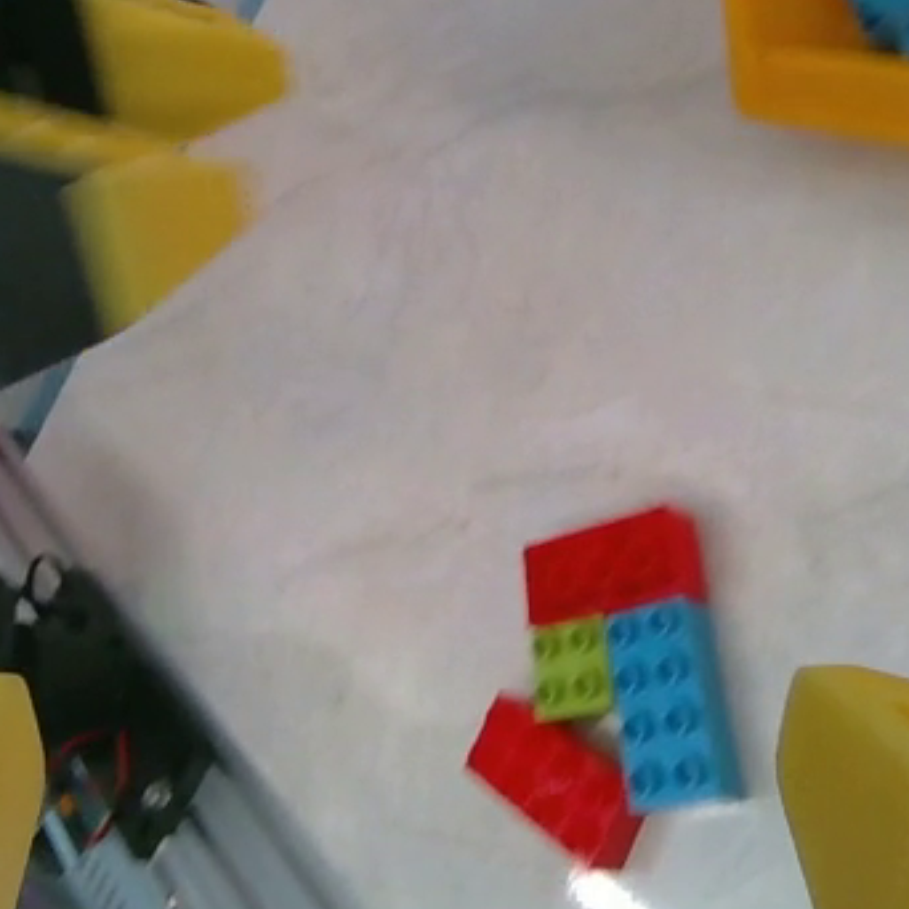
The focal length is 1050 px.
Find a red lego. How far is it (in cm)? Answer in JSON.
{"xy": [540, 766], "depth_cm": 36.5}
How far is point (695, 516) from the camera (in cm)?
38.0
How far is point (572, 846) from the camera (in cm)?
34.5
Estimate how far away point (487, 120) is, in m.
0.550
